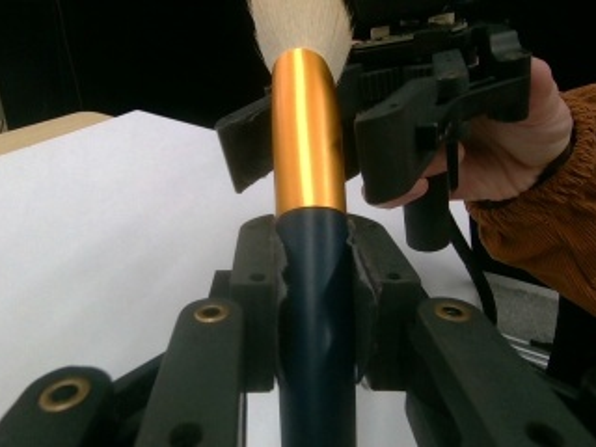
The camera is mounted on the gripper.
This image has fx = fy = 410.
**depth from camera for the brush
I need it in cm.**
Around 10.0 cm.

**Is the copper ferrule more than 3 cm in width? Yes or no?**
No.

